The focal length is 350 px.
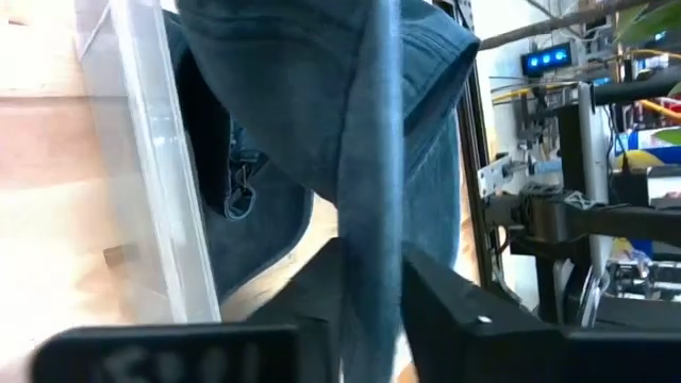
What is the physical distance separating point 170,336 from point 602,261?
40.74 inches

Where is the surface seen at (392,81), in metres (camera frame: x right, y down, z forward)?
(0.013, -0.030, 0.090)

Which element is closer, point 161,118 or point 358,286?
point 358,286

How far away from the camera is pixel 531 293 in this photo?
0.877 meters

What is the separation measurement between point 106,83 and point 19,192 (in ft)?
0.248

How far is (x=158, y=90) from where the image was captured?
0.462 ft

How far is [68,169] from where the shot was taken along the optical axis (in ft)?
0.656

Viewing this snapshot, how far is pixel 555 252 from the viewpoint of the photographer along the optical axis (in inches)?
34.20

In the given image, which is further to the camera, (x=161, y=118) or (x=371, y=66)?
(x=161, y=118)

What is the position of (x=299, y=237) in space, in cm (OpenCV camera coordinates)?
(-3.8, 3.8, 30.2)

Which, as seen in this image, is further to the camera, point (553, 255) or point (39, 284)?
point (553, 255)

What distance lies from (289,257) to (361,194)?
237mm

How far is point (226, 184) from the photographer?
0.243m

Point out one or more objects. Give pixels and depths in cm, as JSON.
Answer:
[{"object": "blue fabric", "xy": [371, 160], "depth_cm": 9.2}]

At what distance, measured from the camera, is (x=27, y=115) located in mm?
187

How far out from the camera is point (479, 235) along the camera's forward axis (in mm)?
622

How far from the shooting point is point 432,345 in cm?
7.5

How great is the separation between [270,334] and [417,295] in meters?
0.054
